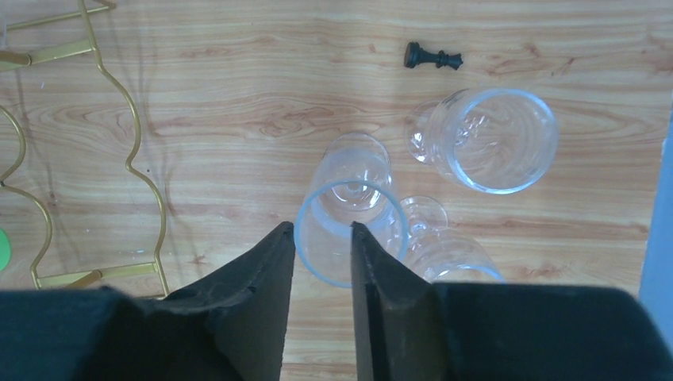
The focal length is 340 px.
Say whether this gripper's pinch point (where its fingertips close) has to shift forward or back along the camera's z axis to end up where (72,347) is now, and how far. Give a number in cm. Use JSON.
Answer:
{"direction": "back", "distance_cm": 11.5}

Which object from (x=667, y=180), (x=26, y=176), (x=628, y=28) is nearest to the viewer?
(x=628, y=28)

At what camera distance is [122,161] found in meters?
0.396

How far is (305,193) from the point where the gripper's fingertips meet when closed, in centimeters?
23.9

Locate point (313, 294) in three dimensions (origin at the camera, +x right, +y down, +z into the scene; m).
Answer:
(-0.023, 0.128, 0.409)

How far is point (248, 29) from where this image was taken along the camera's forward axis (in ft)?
1.175

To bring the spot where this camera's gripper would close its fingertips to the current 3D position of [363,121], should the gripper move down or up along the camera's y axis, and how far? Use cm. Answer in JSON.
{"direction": "up", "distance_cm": 9.0}

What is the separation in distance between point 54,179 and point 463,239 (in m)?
0.488

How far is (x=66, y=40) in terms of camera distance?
37.5cm

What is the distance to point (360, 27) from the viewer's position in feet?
1.146

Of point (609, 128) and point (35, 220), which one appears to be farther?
point (35, 220)

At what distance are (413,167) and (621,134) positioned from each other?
0.709 ft

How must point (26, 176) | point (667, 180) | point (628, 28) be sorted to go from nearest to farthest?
point (628, 28)
point (667, 180)
point (26, 176)

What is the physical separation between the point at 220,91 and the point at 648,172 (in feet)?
1.525

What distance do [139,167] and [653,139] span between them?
56.1 cm

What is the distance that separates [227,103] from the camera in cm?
37.4

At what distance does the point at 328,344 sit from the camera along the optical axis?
0.420m

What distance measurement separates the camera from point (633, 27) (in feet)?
1.085

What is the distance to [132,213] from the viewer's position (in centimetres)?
40.7

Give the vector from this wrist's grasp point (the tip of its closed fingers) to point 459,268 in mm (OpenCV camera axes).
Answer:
(84, 32, 61)

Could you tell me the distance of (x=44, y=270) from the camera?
1.416ft

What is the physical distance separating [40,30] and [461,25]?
1.498 ft

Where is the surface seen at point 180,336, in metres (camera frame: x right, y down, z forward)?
(-0.023, 0.022, 0.051)

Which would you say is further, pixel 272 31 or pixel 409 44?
pixel 272 31

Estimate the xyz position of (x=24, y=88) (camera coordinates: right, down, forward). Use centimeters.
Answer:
(-35.6, -11.5, 38.9)

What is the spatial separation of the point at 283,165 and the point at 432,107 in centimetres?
17.3

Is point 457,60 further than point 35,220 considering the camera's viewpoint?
No
